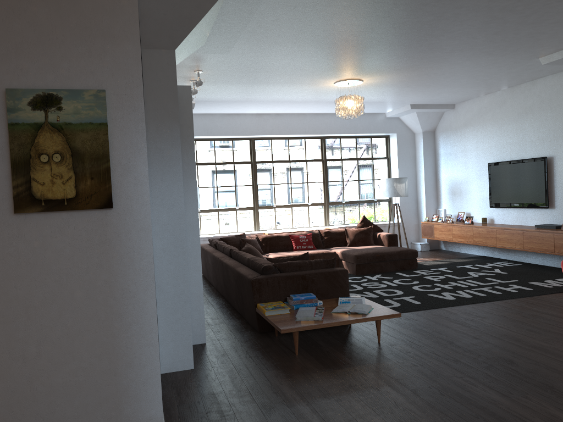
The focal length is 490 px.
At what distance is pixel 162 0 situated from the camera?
352 cm

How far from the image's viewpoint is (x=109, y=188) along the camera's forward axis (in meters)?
2.47

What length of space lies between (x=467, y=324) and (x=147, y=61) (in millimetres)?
3774

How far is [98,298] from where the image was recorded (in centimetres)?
250

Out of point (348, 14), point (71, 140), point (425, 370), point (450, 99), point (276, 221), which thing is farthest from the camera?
point (276, 221)

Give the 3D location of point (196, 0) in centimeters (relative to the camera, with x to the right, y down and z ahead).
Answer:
(-62, -155, 358)

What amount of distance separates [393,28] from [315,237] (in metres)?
4.71

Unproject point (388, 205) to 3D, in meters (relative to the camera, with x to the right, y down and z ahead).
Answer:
(2.42, -0.12, 10.96)

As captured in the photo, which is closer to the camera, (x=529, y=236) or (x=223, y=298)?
(x=223, y=298)

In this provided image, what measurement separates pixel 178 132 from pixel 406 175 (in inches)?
302

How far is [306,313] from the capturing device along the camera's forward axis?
4.29m

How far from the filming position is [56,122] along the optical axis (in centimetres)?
240

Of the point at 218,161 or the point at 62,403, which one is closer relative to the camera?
the point at 62,403

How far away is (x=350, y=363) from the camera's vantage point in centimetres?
386

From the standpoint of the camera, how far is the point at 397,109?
9973 millimetres

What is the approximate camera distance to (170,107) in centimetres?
383

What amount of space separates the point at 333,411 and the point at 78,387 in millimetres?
1502

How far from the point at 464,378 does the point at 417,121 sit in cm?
761

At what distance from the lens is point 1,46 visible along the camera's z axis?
7.71 ft

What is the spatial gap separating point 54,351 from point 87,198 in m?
0.79

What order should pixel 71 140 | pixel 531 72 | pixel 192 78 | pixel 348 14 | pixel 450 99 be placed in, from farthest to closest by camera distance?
1. pixel 450 99
2. pixel 531 72
3. pixel 192 78
4. pixel 348 14
5. pixel 71 140

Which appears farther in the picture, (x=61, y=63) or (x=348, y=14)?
(x=348, y=14)

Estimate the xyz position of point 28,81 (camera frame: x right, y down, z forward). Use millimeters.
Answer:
(-1236, -636, 2386)
